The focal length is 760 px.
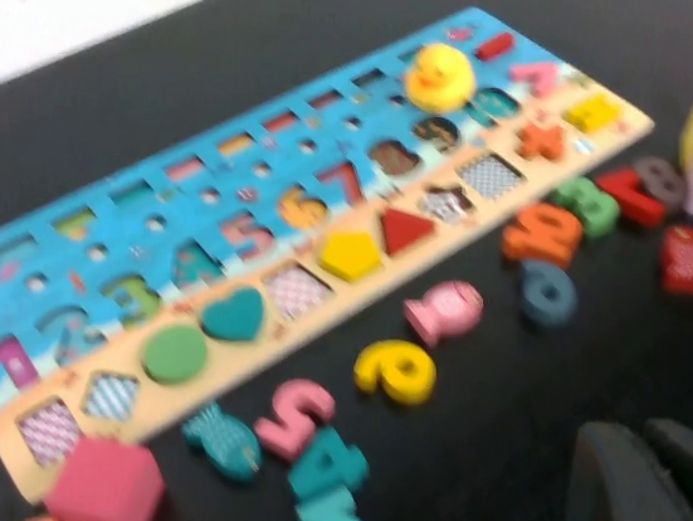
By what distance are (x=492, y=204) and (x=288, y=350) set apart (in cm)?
16.0

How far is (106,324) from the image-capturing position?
415 millimetres

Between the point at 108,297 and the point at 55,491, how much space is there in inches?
5.12

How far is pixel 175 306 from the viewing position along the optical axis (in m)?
0.421

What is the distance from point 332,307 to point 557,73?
264 millimetres

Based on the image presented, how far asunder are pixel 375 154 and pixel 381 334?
14.2cm

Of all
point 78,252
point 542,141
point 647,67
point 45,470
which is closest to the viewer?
point 45,470

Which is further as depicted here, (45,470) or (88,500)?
(45,470)

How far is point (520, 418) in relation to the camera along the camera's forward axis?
0.377 meters

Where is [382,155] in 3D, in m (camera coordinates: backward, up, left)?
(-0.499, 0.068, -0.024)

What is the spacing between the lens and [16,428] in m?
0.375

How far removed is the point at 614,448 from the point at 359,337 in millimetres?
308

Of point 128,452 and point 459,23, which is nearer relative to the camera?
point 128,452

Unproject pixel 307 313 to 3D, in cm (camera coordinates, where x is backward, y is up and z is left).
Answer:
(-41.7, -2.9, 2.1)

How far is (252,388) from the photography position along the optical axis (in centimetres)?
38.7

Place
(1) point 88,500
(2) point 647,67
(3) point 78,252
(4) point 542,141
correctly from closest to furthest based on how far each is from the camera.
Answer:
(1) point 88,500 < (3) point 78,252 < (4) point 542,141 < (2) point 647,67

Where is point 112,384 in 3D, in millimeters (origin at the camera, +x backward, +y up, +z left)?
(-391, -64, 120)

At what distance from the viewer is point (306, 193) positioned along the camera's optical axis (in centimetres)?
47.8

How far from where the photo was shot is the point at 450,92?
1.712ft

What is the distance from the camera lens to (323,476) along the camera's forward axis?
0.352m

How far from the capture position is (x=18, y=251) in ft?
1.469

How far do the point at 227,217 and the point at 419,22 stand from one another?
0.246m

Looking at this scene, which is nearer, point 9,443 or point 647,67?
point 9,443
